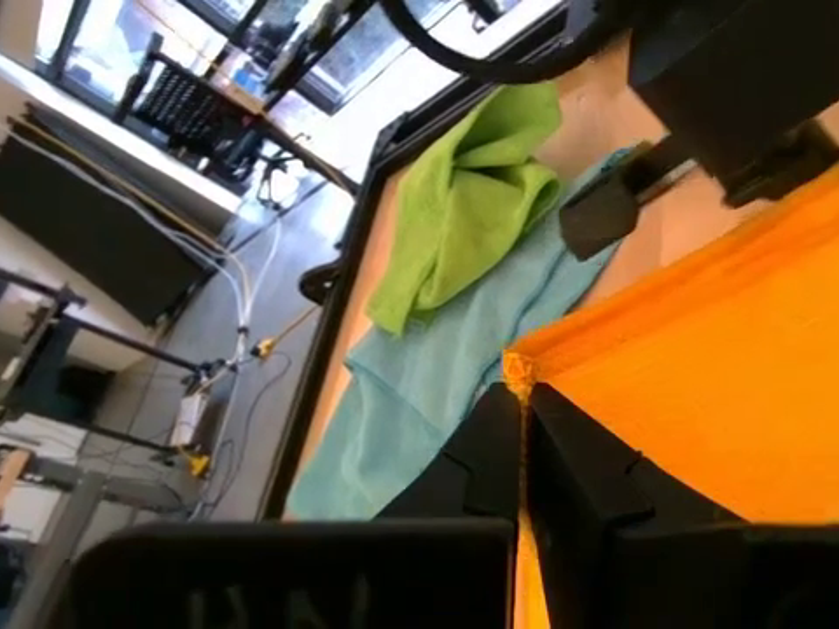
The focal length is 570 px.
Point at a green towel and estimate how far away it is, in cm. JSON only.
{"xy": [479, 191], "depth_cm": 45.4}
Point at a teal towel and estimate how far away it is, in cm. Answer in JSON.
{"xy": [423, 373], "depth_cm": 46.5}
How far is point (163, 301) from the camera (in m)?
4.810
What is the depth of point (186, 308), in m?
4.999
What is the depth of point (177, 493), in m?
3.169
